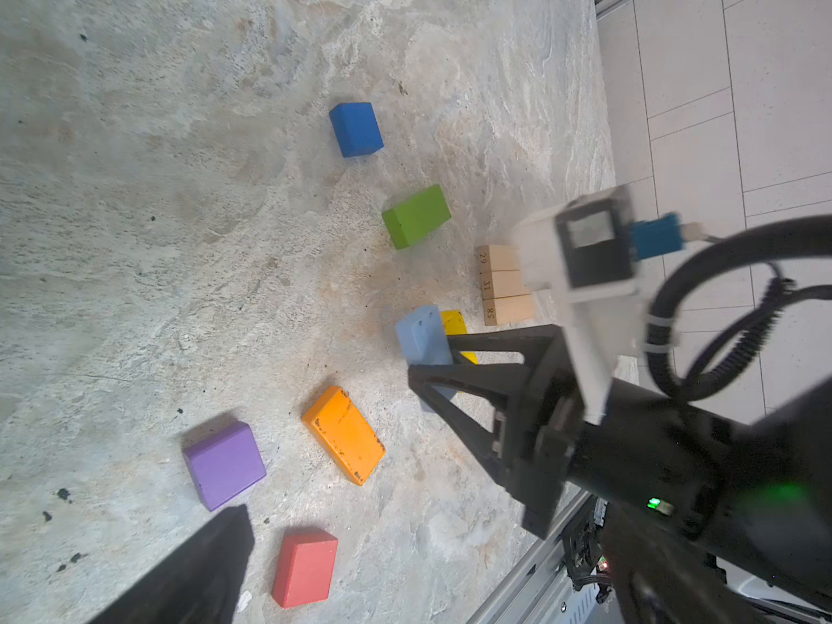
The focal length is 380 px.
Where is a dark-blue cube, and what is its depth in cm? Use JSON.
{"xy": [358, 135], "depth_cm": 26.8}
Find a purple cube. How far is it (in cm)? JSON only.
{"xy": [226, 466], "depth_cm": 19.3}
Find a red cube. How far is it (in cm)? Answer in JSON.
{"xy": [309, 548], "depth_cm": 22.3}
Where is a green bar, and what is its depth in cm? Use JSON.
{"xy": [411, 220], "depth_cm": 29.7}
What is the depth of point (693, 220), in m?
0.686
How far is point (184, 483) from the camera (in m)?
0.192
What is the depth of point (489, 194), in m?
0.402
